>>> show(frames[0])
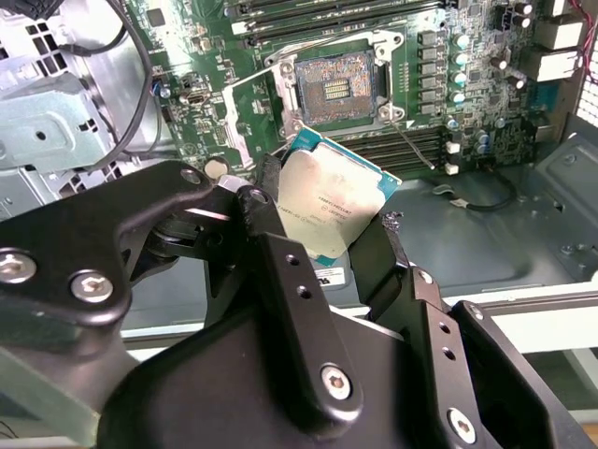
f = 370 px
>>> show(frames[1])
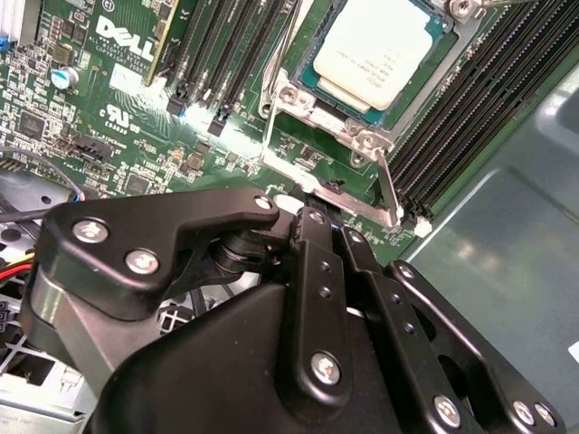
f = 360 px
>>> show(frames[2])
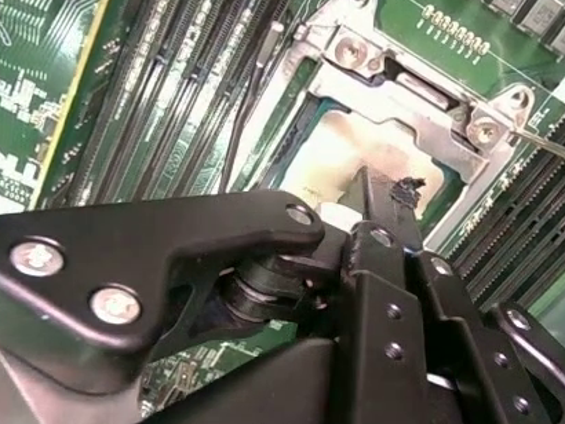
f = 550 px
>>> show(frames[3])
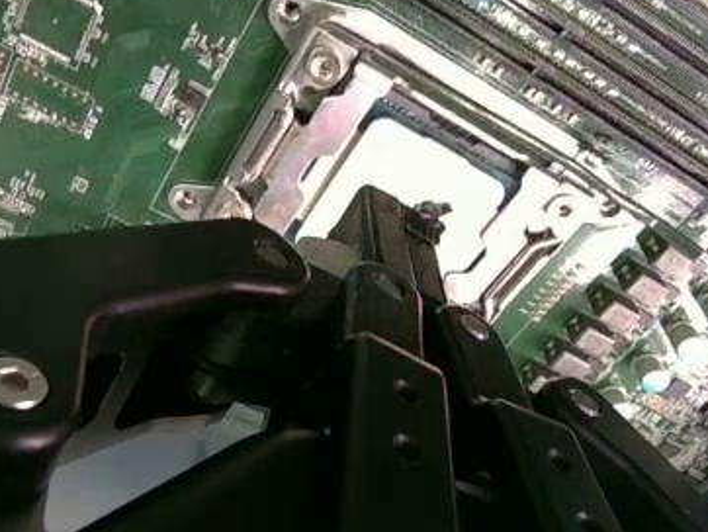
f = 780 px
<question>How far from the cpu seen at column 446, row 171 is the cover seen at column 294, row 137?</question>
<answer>roughly 0.037 meters</answer>
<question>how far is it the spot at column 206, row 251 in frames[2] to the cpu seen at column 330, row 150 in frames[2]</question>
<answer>Just about 0.080 meters.</answer>
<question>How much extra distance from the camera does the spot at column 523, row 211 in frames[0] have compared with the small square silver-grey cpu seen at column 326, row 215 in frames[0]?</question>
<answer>I'd say 0.125 meters.</answer>
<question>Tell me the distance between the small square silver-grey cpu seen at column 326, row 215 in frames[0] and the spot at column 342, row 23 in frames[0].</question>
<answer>roughly 0.178 meters</answer>
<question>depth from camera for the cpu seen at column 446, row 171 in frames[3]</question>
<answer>Roughly 0.187 meters.</answer>
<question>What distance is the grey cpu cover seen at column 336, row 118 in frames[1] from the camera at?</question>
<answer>The camera is 0.179 meters from the grey cpu cover seen at column 336, row 118 in frames[1].</answer>
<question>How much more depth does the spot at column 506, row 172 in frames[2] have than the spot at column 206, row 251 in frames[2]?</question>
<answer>Estimated 0.078 meters.</answer>
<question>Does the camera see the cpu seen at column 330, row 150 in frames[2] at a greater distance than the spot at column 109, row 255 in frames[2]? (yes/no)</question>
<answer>yes</answer>
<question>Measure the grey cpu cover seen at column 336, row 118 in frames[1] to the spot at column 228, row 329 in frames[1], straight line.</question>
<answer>Roughly 0.135 meters in a straight line.</answer>
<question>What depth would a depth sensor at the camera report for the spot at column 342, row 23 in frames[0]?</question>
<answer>0.260 meters.</answer>
